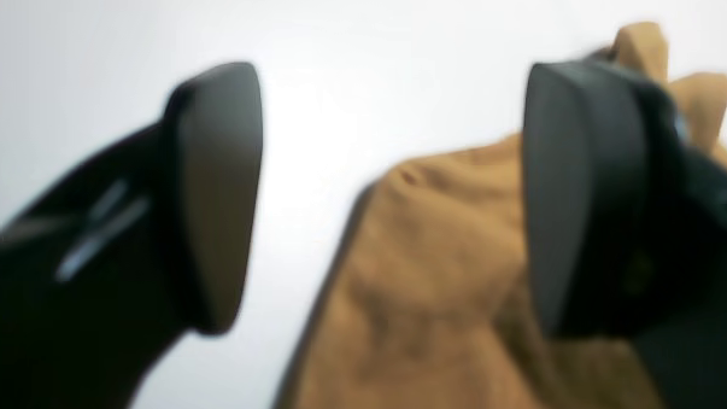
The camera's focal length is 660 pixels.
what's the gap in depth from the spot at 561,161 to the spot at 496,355 6.8 inches.
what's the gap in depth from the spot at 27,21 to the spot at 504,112 3.8 inches.
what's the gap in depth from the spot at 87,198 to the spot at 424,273 7.2 inches.
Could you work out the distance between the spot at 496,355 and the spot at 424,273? 1.7 inches.
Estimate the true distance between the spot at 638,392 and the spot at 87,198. 10.9 inches.
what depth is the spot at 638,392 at 11.6 inches.
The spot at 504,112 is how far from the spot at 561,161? 9.1 inches.
